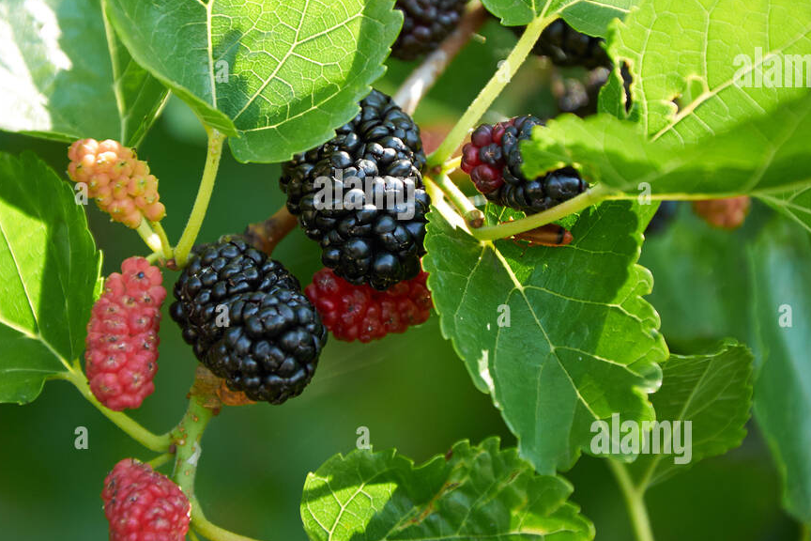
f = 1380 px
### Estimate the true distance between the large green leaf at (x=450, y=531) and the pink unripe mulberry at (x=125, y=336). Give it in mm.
~50 millimetres

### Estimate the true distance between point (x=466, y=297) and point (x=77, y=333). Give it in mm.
~57 millimetres

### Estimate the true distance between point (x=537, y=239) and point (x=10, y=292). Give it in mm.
~71 millimetres

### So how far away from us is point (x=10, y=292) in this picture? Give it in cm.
~18.8 centimetres

